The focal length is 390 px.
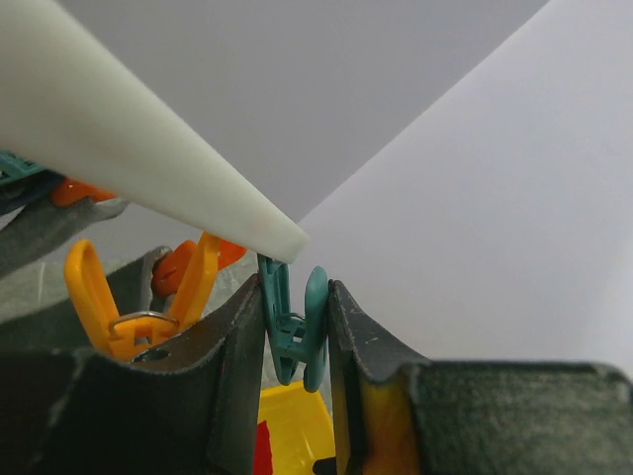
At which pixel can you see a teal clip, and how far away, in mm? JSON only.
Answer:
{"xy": [298, 332], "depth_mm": 141}

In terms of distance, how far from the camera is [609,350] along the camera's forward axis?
0.620m

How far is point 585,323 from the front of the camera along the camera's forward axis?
0.638 meters

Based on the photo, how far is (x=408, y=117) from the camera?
2.549 ft

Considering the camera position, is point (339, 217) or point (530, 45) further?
point (339, 217)

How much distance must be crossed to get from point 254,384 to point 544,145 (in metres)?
0.732

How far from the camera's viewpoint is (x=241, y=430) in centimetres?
9.1

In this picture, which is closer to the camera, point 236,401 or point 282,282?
point 236,401

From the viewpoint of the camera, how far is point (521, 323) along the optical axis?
0.689 metres

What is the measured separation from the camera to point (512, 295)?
2.287ft

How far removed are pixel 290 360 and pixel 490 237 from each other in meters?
0.662

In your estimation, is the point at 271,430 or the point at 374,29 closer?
the point at 374,29

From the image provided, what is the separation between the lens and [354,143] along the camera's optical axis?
0.761 meters

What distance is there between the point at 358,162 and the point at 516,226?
33.4cm

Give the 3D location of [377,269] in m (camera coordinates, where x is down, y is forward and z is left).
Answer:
(0.063, 0.832, -0.134)

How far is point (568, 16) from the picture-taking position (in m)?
0.655

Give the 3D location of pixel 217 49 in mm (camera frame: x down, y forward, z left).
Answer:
(-212, 429, 109)

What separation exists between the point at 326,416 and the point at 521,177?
1.824 feet
